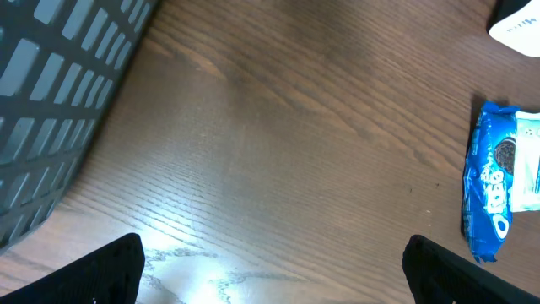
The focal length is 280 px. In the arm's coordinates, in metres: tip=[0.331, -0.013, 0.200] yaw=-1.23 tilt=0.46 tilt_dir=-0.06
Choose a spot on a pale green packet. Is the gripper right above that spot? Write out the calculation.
Pale green packet: pixel (526, 189)
Spot straight below the gripper: (234, 177)
Gap right in the picture ~ 0.365 m
Gap up in the picture ~ -0.019 m
Picture right, in the arm's axes = (cos(yaw), sin(yaw)) = (cos(-1.23), sin(-1.23)) = (0.334, -0.942)
Picture up, in the arm's axes = (-sin(yaw), cos(yaw)) = (0.942, 0.334)
Move = gap right * picture right + gap up * picture up = 0.365 * (0.334, -0.942) + (-0.019) * (0.942, 0.334) = (0.104, -0.350) m
Target = tip + move = (0.331, -0.013) + (0.104, -0.350) = (0.435, -0.363) m
Length of the move = sqrt(0.104**2 + (-0.350)**2) = 0.365 m
Lined up (within 0.02 m)? 0.365 >= 0.02, so no
